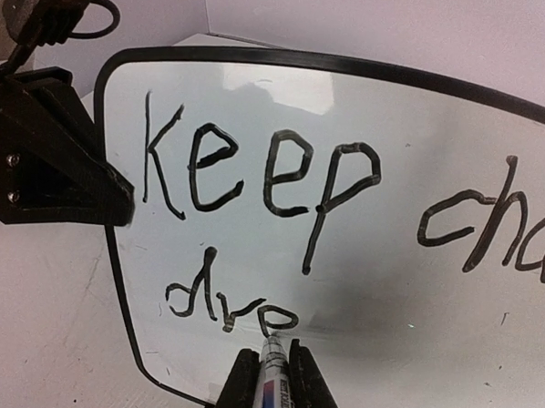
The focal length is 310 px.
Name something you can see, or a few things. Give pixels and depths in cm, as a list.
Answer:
- whiteboard (425,140): 9.2 cm
- marker (273,353): 9.1 cm

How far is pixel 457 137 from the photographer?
0.088 meters

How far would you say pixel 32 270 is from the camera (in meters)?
0.276

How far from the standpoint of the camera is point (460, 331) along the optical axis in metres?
0.113

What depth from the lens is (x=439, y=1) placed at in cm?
37.2

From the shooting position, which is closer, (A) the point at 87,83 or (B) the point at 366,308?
(B) the point at 366,308

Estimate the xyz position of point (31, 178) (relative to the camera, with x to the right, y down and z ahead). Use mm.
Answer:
(-122, -13, 127)

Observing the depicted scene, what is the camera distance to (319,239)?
4.51 inches

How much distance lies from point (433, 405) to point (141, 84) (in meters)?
0.213

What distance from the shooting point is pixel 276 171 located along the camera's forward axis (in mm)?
109

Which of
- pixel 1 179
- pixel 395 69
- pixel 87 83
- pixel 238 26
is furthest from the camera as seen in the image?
pixel 238 26

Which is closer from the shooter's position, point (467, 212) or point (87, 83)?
point (467, 212)

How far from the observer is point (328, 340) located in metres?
0.132

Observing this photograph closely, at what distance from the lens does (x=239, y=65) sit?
98 millimetres

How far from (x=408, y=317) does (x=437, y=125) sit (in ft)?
0.255

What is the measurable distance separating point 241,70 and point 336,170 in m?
0.046

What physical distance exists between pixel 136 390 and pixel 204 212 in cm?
18.7

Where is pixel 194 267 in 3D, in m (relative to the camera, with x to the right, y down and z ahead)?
(-0.035, 0.028, 0.136)
